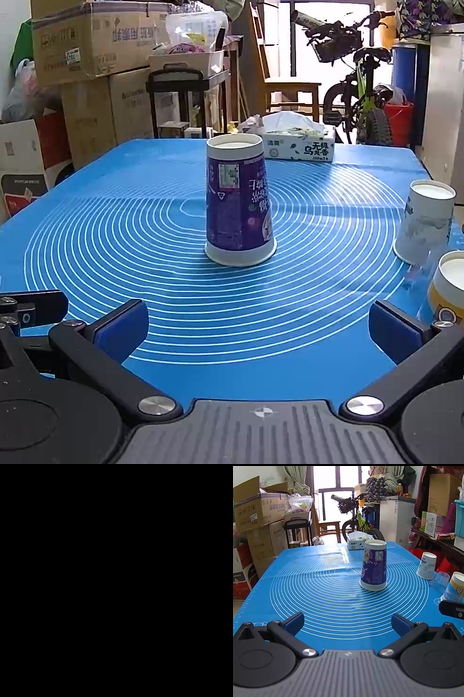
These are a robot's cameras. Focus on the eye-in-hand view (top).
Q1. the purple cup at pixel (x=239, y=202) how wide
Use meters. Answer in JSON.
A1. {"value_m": 0.065}

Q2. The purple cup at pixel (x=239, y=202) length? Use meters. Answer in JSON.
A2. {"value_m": 0.141}

